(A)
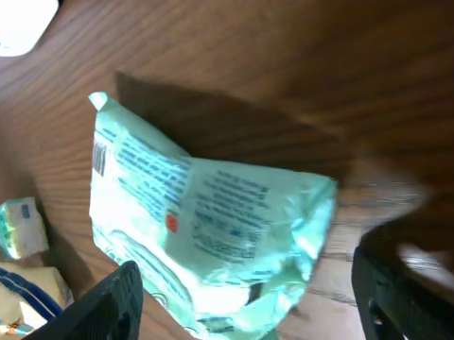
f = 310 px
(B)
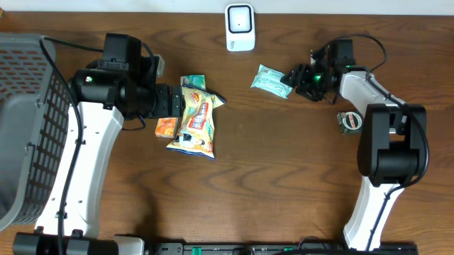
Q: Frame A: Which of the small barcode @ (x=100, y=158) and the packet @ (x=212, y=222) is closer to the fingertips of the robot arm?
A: The packet is the nearer one.
